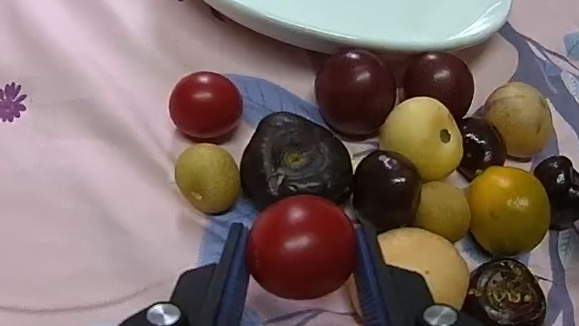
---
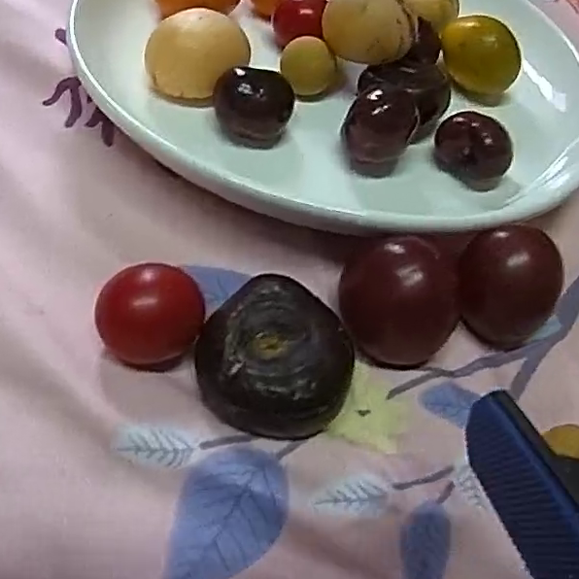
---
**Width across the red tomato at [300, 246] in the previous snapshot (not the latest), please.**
3.0cm, roughly.

